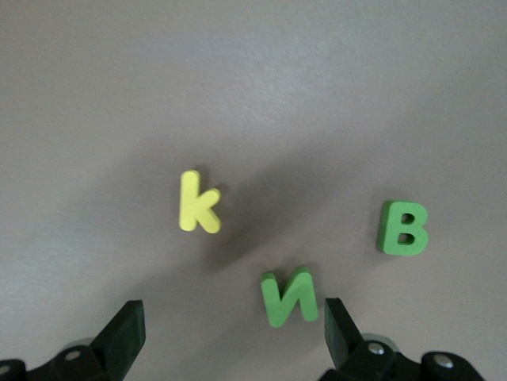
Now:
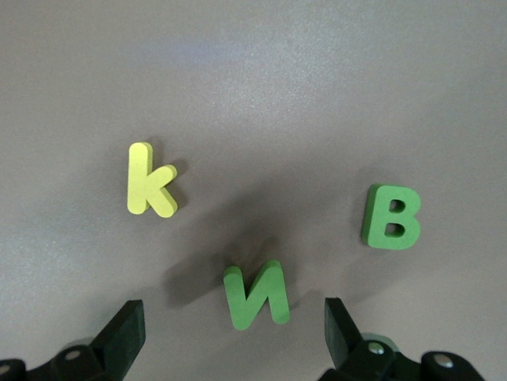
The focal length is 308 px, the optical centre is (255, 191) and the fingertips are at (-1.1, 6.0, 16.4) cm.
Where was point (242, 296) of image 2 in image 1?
[277, 298]
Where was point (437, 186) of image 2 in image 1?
[441, 200]
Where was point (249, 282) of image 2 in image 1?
[283, 286]
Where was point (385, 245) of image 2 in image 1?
[398, 252]
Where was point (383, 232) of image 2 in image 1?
[396, 241]
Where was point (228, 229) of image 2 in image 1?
[264, 241]
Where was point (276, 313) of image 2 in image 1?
[306, 312]
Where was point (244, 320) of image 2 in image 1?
[279, 318]
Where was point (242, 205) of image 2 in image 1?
[275, 220]
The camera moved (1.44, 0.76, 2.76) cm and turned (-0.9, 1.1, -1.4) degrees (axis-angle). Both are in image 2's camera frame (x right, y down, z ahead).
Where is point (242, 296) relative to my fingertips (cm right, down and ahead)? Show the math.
Match in image 1: (277, 298)
Lens distortion: small
With the camera's turn undone = (277, 298) rotated by (0.9, -1.1, 1.4) degrees = (268, 293)
Parallax in x = 268 − 242 = 26 px
Pixels from centre = 268 − 255 = 13 px
Depth = (focal length × move right − pixels from centre × move ahead) / parallax = (308 × 1.44 − 13 × 2.76) / 26 = (443.52 − 35.88) / 26 = 407.64 / 26 = 15.7 cm
Right of the camera = (x − centre x) × depth / focal length = (242 − 255) × 15.7 / 308 = -0.7 cm
Down from the camera = (y − centre y) × depth / focal length = (296 − 191) × 15.7 / 308 = 5.4 cm
From the fingertips = (right, down, depth) − fingertips = (-0.7, 5.4, 15.7) − (-1.1, 6.0, 16.4) = (0.4, -0.6, -0.7) cm
Is that point where the fingertips would close? yes
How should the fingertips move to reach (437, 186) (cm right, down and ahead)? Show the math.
Match in image 1: (441, 200)
Lens distortion: small
With the camera's turn undone = (441, 200) rotated by (0.9, -1.1, 1.4) degrees = (433, 200)
Parallax in y = 200 − 186 = 14 px
Pixels from centre = 200 − 191 = 9 px
Depth = (focal length × move down − pixels from centre × move ahead) / parallax = (308 × 0.76 − 9 × 2.76) / 14 = (234.08 − 24.84) / 14 = 209.24 / 14 = 14.9 cm
Right of the camera = (x − centre x) × depth / focal length = (437 − 255) × 14.9 / 308 = 8.8 cm
Down from the camera = (y − centre y) × depth / focal length = (186 − 191) × 14.9 / 308 = -0.2 cm
From the fingertips = (right, down, depth) − fingertips = (8.8, -0.2, 14.9) − (-1.1, 6.0, 16.4) = (9.9, -6.2, -1.5) cm
Is that point where the fingertips would close? no
